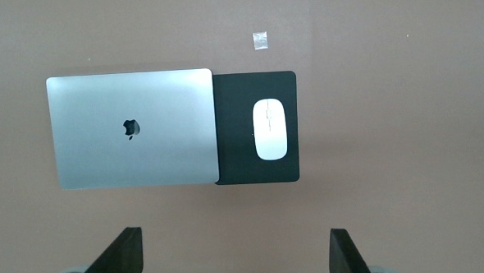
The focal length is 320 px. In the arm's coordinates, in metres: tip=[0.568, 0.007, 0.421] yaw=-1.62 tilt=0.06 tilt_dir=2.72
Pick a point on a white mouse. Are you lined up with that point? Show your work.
White mouse: pixel (267, 111)
Spot straight below the gripper: (256, 116)
Error right in the image ≈ 0.021 m
Error up in the image ≈ 0.009 m
Image right, in the arm's axes = (cos(yaw), sin(yaw)) = (cos(-1.62), sin(-1.62)) = (-0.049, -0.999)
Image up, in the arm's axes = (-sin(yaw), cos(yaw)) = (0.999, -0.049)
Move = error right × image right + error up × image up = 0.021 × (-0.049, -0.999) + 0.009 × (0.999, -0.049) = (0.008, -0.021) m
Target = tip + move = (0.568, 0.007) + (0.008, -0.021) = (0.576, -0.014) m
Distance to move = √(0.008² + (-0.021)²) = 0.022 m
Lined up (within 0.02 m)? 0.022 ≥ 0.02, so no
